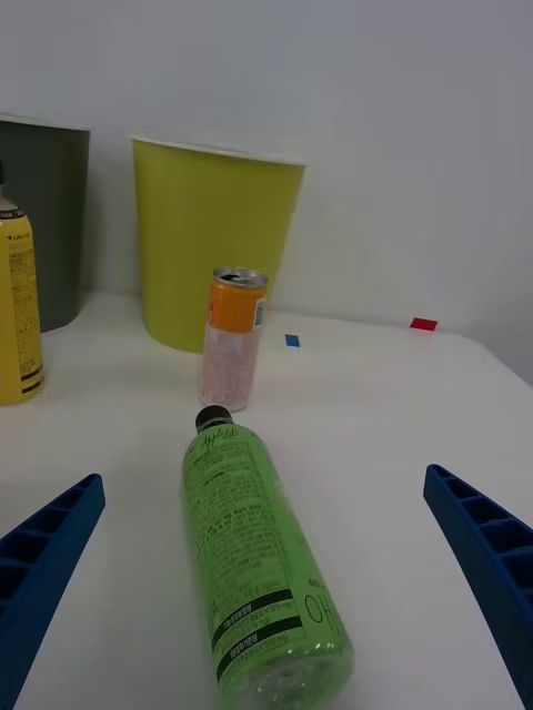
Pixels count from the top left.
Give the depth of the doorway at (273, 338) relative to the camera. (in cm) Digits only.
doorway not visible
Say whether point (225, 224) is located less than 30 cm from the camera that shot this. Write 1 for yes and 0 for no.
0
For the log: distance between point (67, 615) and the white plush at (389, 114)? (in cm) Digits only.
not found
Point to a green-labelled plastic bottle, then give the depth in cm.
(254, 554), 21.8 cm
